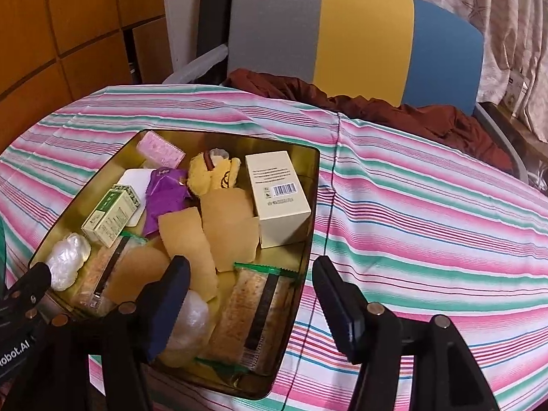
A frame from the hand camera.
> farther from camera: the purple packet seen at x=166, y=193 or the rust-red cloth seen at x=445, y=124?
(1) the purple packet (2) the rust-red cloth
2
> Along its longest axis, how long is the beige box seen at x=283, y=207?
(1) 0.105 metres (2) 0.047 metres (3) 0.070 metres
1
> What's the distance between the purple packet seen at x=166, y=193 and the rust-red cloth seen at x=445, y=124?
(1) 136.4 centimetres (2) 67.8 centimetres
2
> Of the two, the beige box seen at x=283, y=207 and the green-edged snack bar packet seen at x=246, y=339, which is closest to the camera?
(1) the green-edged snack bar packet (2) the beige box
1
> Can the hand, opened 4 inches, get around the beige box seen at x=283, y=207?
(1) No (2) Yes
2
